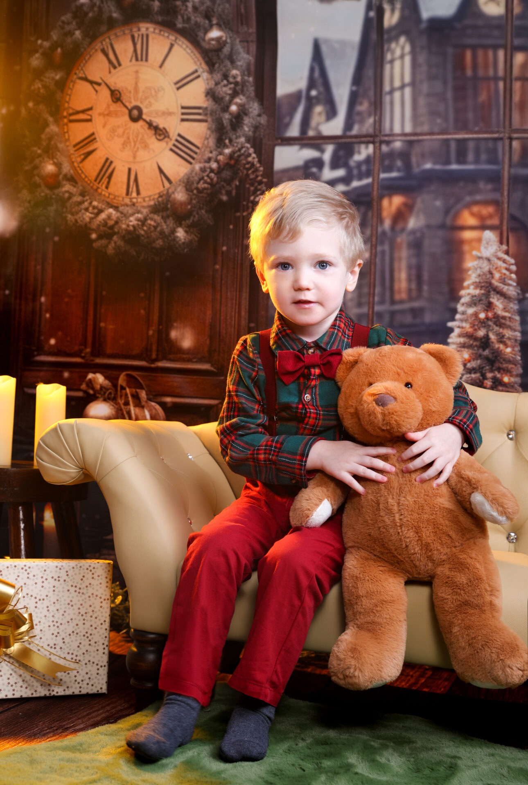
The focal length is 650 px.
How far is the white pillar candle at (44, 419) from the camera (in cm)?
160.9
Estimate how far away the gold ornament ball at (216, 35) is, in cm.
231.8
